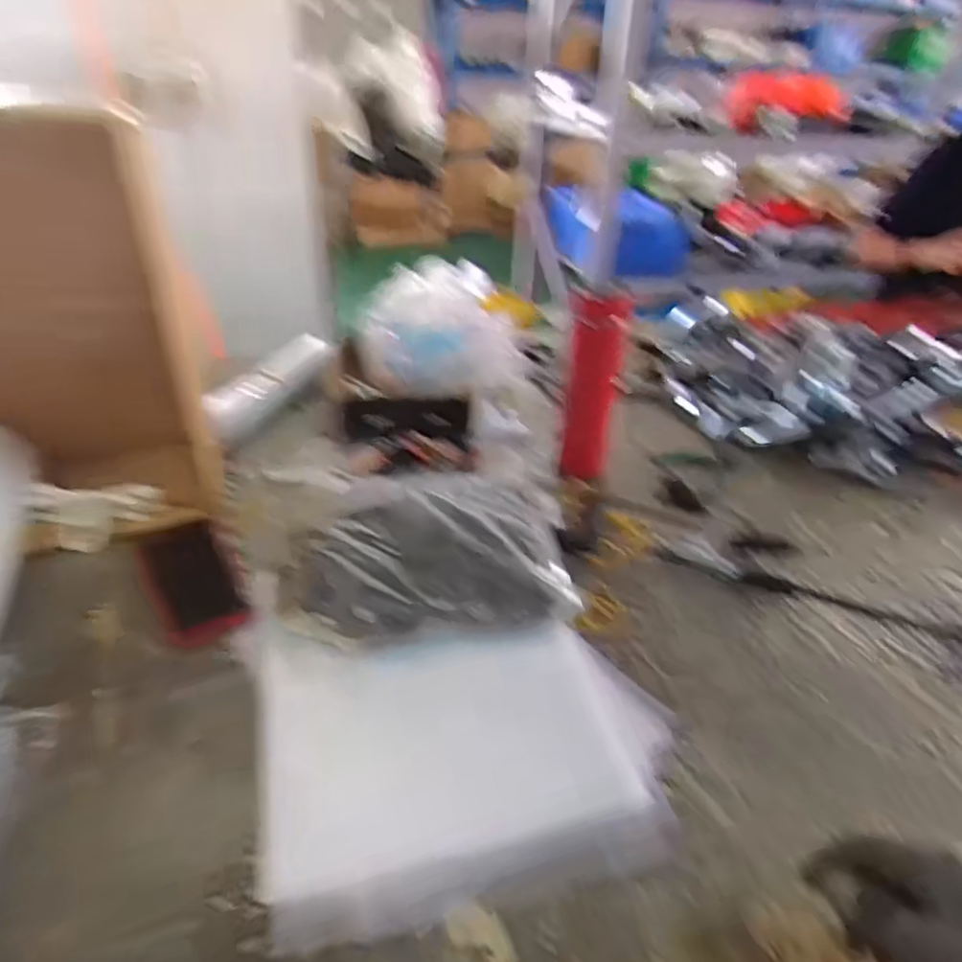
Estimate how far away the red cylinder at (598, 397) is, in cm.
77.2
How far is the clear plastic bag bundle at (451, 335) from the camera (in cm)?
90.7
